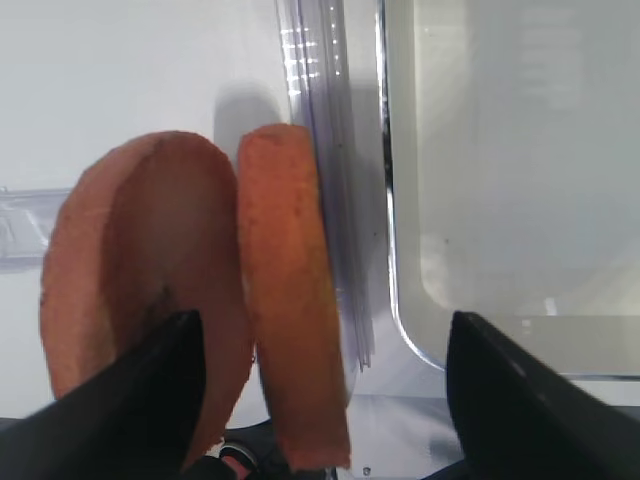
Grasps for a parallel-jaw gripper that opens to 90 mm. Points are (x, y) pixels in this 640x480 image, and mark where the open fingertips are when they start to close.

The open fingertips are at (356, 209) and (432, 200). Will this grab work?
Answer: Yes

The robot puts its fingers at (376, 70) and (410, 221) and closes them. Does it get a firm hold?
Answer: No

